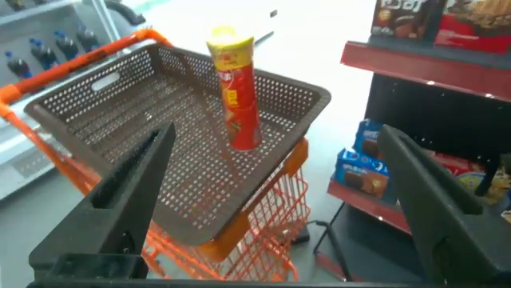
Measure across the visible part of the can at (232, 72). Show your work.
Real span: about 20.7 cm
Edge pixels: (229, 26), (239, 149)
Apparent span = sqrt((239 - 229)^2 + (149 - 26)^2) = 123 px
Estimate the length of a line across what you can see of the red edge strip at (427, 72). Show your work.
Real span: about 4.2 cm
Edge pixels: (425, 83), (430, 57)
Apparent span = sqrt((430 - 425)^2 + (83 - 57)^2) = 26 px
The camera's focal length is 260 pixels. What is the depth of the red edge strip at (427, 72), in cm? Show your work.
Distance from the camera = focal length * real span / apparent span = 260 * 4.2 / 26 = 42.0 cm
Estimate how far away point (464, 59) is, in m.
0.416
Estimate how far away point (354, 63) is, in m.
0.495
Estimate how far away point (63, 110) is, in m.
0.563
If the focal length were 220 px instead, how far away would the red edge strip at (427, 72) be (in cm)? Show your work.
Distance from the camera = focal length * real span / apparent span = 220 * 4.2 / 26 = 35.5 cm
